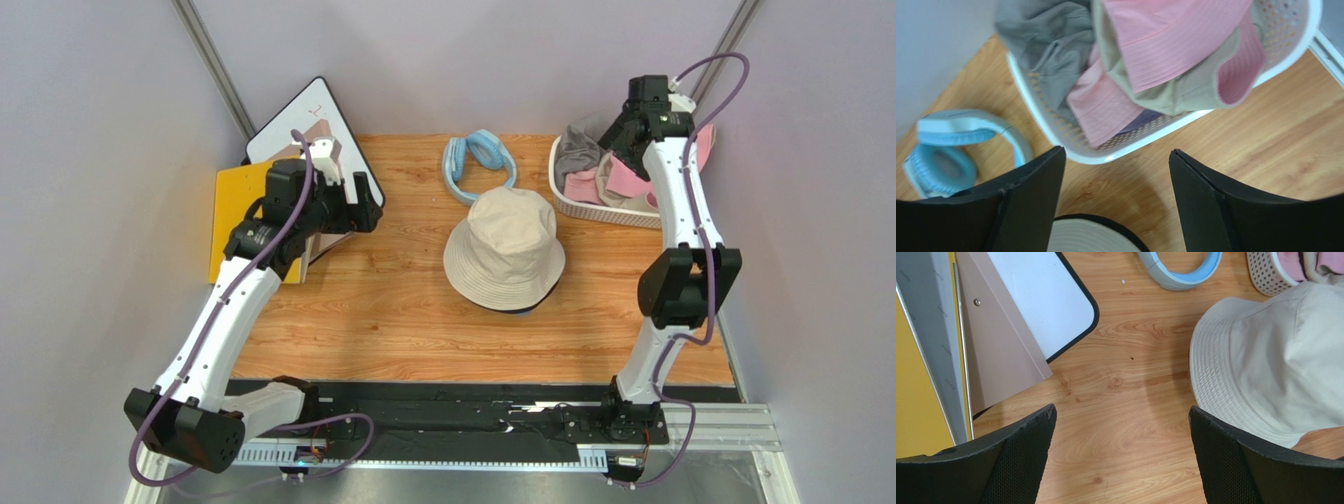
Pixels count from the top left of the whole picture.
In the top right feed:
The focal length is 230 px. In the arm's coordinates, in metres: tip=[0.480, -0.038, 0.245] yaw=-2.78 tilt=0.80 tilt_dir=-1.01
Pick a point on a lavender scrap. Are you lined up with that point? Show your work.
Lavender scrap: at (1143, 117)
Where the gripper would land, going straight down: (1143, 125)
Error right in the image ≈ -0.001 m
Error up in the image ≈ 0.010 m
Image right, in the arm's axes = (cos(yaw), sin(yaw)) = (cos(-2.78), sin(-2.78)) = (-0.935, -0.354)
Image up, in the arm's axes = (-sin(yaw), cos(yaw)) = (0.354, -0.935)
Move = error right × image right + error up × image up = -0.001 × (-0.935, -0.354) + 0.010 × (0.354, -0.935) = (0.004, -0.009) m
New position = tip + move = (0.480, -0.038) + (0.004, -0.009) = (0.484, -0.047) m
Distance to move = √(0.004² + (-0.009)²) = 0.010 m
Lined up (within 0.02 m)? 0.010 < 0.02, so yes
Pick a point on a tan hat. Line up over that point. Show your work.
Tan hat: at (1191, 89)
Where the gripper would land, going straight down: (1143, 125)
Error right in the image ≈ 0.058 m
Error up in the image ≈ 0.046 m
Image right, in the arm's axes = (cos(yaw), sin(yaw)) = (cos(-2.78), sin(-2.78)) = (-0.935, -0.354)
Image up, in the arm's axes = (-sin(yaw), cos(yaw)) = (0.354, -0.935)
Move = error right × image right + error up × image up = 0.058 × (-0.935, -0.354) + 0.046 × (0.354, -0.935) = (-0.038, -0.064) m
New position = tip + move = (0.480, -0.038) + (-0.038, -0.064) = (0.442, -0.102) m
Distance to move = √((-0.038)² + (-0.064)²) = 0.074 m
Lined up before moving (within 0.02 m)? 0.074 ≥ 0.02, so no
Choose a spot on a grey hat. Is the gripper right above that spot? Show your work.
Grey hat: at (1043, 36)
Where the gripper would land, going straight down: (1143, 125)
Error right in the image ≈ -0.128 m
Error up in the image ≈ 0.119 m
Image right, in the arm's axes = (cos(yaw), sin(yaw)) = (cos(-2.78), sin(-2.78)) = (-0.935, -0.354)
Image up, in the arm's axes = (-sin(yaw), cos(yaw)) = (0.354, -0.935)
Move = error right × image right + error up × image up = -0.128 × (-0.935, -0.354) + 0.119 × (0.354, -0.935) = (0.162, -0.066) m
New position = tip + move = (0.480, -0.038) + (0.162, -0.066) = (0.642, -0.104) m
Distance to move = √(0.162² + (-0.066)²) = 0.175 m
Lined up (within 0.02 m)? 0.175 ≥ 0.02, so no
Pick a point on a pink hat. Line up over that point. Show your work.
Pink hat: at (1174, 36)
Where the gripper would land, going straight down: (1143, 125)
Error right in the image ≈ 0.042 m
Error up in the image ≈ 0.113 m
Image right, in the arm's axes = (cos(yaw), sin(yaw)) = (cos(-2.78), sin(-2.78)) = (-0.935, -0.354)
Image up, in the arm's axes = (-sin(yaw), cos(yaw)) = (0.354, -0.935)
Move = error right × image right + error up × image up = 0.042 × (-0.935, -0.354) + 0.113 × (0.354, -0.935) = (0.001, -0.121) m
New position = tip + move = (0.480, -0.038) + (0.001, -0.121) = (0.481, -0.159) m
Distance to move = √(0.001² + (-0.121)²) = 0.121 m
Lined up before moving (within 0.02 m)? 0.121 ≥ 0.02, so no
